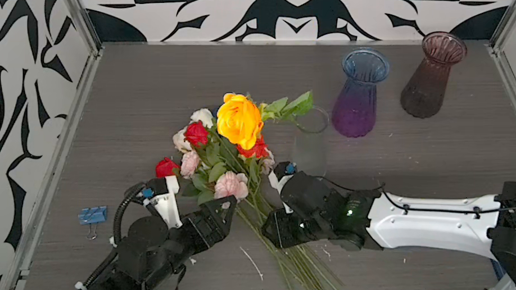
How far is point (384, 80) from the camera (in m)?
0.887
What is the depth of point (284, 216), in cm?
75.3
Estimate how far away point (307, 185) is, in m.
0.651
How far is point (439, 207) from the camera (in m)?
0.537
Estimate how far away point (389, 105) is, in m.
1.080
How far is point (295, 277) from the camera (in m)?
0.825
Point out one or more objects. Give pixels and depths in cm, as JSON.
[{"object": "clear glass vase", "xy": [310, 144], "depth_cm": 88.5}, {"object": "dark maroon glass vase", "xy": [422, 93], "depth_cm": 102.2}, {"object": "purple blue glass vase", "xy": [364, 68], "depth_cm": 93.8}]
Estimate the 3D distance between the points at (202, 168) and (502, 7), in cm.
94.2
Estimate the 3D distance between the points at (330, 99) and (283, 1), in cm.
32.5
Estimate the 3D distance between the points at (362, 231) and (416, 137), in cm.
50.2
